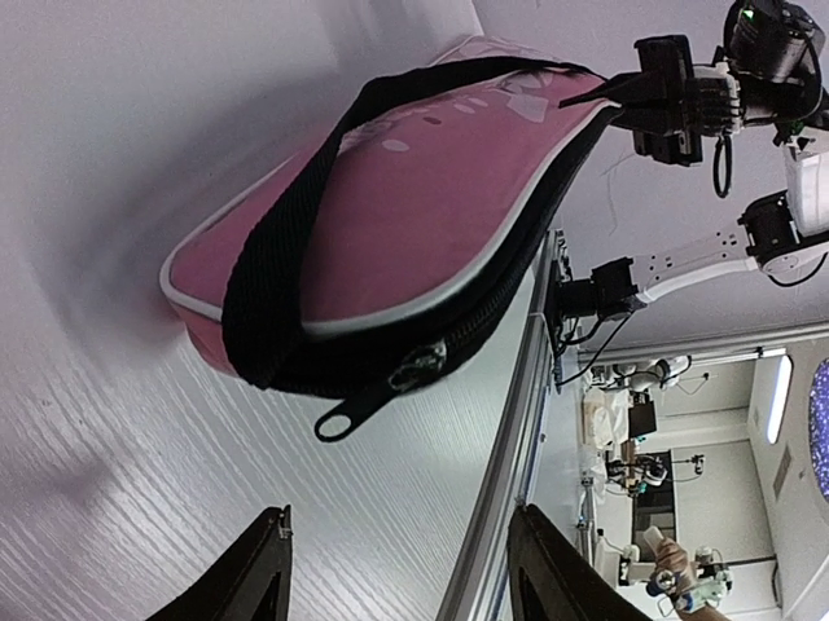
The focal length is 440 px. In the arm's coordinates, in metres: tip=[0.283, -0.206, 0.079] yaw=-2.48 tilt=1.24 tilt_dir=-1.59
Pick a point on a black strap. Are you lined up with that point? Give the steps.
Black strap: pixel (263, 330)
Going straight down, the gripper lands at: (204, 502)
Offset right in the image ≈ -0.028 m (measured parallel to the ground, though from here the point appears right of the landing spot)
Offset up in the image ≈ 0.044 m
Image right, in the arm's axes = (cos(yaw), sin(yaw)) = (cos(-2.48), sin(-2.48)) = (-0.789, -0.614)
Image up, in the arm's axes = (-sin(yaw), cos(yaw)) = (0.614, -0.789)
Move = offset right * image right + offset up * image up = -0.028 * (-0.789, -0.614) + 0.044 * (0.614, -0.789) = (0.049, -0.018) m
Goal = tip + move = (0.283, -0.206) + (0.049, -0.018) = (0.332, -0.224) m
Distance to move = sqrt(0.049^2 + (-0.018)^2) = 0.052 m
Lined up (within 0.02 m)? 0.052 >= 0.02, so no
